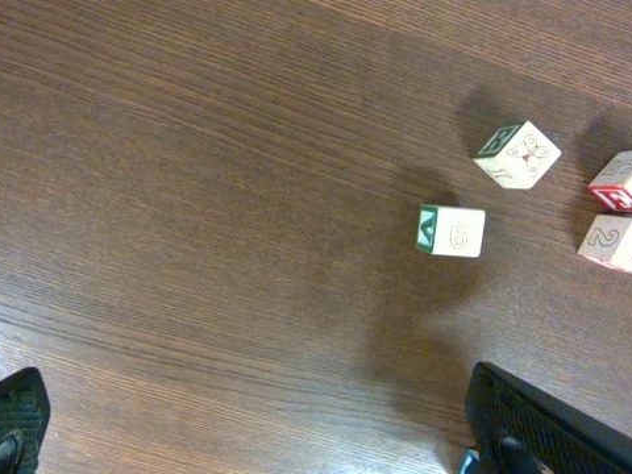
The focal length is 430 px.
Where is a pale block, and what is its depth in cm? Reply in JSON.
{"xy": [623, 244], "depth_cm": 27.2}
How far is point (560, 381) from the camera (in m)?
0.315
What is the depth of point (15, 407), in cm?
8.3
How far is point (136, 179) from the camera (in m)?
0.289
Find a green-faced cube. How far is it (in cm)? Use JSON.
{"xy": [518, 156], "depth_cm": 26.1}
